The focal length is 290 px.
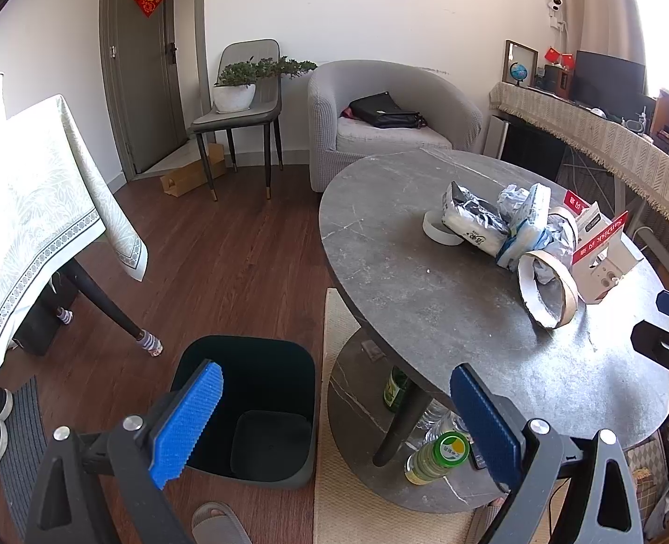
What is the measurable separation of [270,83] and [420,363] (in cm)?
157.0

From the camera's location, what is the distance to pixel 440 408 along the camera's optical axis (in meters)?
0.39

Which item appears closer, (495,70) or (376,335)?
(376,335)

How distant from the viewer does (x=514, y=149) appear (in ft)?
4.17

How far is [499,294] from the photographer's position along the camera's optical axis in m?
0.18

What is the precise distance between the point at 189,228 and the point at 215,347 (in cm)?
93.7

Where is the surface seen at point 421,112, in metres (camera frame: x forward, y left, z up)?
(1.201, -0.422, 0.783)

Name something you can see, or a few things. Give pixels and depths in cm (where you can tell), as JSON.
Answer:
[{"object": "white tape roll", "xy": [437, 228], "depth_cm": 22.2}, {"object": "long sideboard", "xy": [617, 146]}, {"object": "box", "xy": [603, 263]}, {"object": "dark bin", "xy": [253, 422], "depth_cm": 57.1}, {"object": "armchair", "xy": [384, 123], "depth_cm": 111.2}, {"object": "plant", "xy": [239, 109], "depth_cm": 118.0}]

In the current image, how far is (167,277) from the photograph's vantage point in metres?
0.94

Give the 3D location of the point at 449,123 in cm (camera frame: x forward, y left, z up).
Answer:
(104.5, -48.8, 63.9)

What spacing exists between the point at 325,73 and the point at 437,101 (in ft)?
1.72

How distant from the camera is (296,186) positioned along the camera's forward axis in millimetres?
1455

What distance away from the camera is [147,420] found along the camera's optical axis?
0.208ft

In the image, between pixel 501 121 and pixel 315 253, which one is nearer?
pixel 315 253

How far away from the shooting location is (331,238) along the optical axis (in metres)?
0.23

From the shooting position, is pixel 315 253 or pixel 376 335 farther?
pixel 315 253

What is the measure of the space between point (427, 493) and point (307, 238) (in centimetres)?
94.1

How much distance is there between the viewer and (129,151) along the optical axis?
5.428 ft
